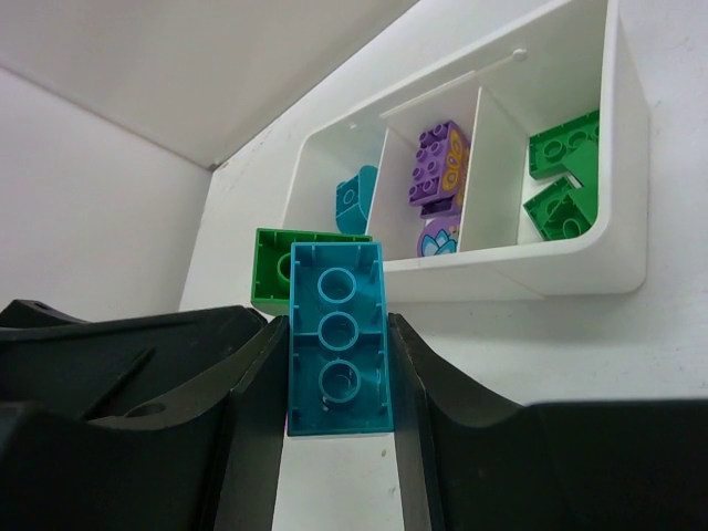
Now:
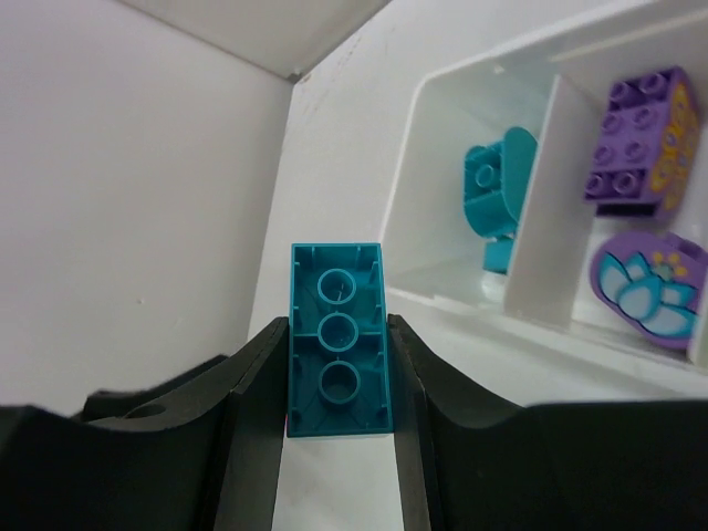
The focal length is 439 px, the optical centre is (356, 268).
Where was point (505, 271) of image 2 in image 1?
hidden
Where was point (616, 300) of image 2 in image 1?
hidden
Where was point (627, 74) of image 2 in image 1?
[427, 127]
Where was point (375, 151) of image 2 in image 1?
[280, 211]
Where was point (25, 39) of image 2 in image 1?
out of view
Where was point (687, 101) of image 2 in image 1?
[460, 139]
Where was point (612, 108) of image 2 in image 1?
[421, 147]
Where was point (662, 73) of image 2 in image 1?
[443, 124]
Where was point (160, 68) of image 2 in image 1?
[90, 150]
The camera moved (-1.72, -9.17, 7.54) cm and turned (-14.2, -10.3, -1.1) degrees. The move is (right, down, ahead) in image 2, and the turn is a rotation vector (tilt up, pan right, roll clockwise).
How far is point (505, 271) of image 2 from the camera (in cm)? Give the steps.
Same point in image 1: hidden, so can't triangulate
Estimated depth ~ 27.2 cm
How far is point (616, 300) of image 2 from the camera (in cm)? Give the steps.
Same point in image 1: hidden, so can't triangulate
Estimated depth ~ 20.8 cm
